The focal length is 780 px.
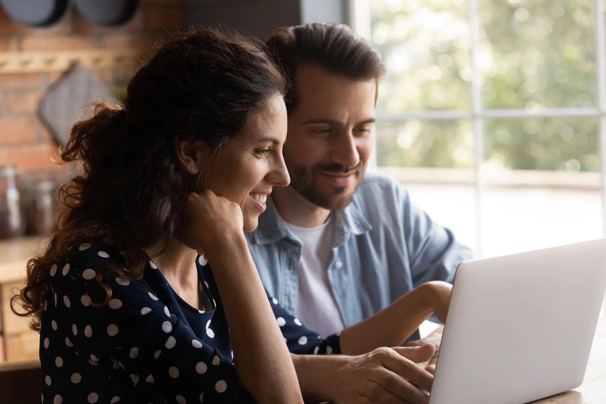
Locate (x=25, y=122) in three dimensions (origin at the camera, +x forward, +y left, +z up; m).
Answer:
(2.80, 1.00, 0.28)

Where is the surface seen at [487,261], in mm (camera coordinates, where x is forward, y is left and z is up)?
(999, -235, -76)

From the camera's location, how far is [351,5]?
8.80 feet

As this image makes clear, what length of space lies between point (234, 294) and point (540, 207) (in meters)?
1.58

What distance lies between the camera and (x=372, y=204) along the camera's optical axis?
1922 millimetres

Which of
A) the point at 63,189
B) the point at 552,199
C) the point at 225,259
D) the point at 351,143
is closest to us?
the point at 225,259

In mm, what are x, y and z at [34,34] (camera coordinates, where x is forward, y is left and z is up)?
(2819, 970, 604)

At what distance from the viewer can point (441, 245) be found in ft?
6.17

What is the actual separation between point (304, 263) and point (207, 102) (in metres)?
0.65

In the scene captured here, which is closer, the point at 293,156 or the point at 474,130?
the point at 293,156

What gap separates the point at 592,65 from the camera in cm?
212

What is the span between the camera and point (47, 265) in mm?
1201

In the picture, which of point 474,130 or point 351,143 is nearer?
point 351,143

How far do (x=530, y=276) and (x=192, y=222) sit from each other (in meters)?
0.51

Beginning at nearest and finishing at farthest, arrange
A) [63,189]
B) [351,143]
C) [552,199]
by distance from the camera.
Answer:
[63,189] → [351,143] → [552,199]

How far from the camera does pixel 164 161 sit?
4.04ft

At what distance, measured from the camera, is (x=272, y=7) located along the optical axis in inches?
106

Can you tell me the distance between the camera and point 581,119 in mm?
2154

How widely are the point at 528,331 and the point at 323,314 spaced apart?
29.4 inches

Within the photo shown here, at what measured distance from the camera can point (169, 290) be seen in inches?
46.9

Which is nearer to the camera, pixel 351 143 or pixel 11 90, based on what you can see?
pixel 351 143

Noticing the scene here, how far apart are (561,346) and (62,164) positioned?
36.2 inches

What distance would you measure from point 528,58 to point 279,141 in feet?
4.17
